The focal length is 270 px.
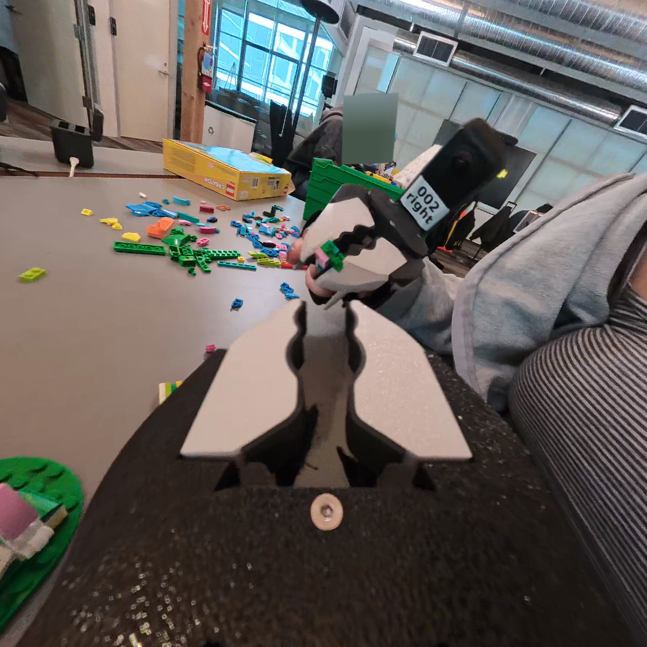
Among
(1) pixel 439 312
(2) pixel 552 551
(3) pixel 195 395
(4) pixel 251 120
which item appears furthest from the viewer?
(4) pixel 251 120

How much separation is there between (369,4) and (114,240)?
20.012 feet

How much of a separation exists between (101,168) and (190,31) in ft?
11.658

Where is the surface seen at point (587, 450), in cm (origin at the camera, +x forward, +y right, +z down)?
(16.8, 16.4, 7.8)

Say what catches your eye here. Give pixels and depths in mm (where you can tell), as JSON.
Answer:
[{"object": "green round baseplate", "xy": [35, 490]}, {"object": "yellow box", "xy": [224, 171], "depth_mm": 564}, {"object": "green bin", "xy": [336, 185]}]

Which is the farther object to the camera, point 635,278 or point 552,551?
point 635,278

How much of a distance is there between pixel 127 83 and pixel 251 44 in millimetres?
2571

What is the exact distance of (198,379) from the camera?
82 millimetres

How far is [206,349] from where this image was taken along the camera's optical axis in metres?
0.216

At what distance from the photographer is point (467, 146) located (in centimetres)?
19.4

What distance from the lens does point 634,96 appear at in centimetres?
366.4

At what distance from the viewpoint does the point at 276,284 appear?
1.138ft

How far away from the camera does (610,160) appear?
4948 millimetres

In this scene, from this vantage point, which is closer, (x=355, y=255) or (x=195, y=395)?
(x=195, y=395)

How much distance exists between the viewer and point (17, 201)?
0.305m

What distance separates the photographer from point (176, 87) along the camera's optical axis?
4197 mm

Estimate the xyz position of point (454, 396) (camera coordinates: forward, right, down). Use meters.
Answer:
(0.078, 0.037, 0.021)

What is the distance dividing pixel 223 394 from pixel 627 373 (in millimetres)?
239
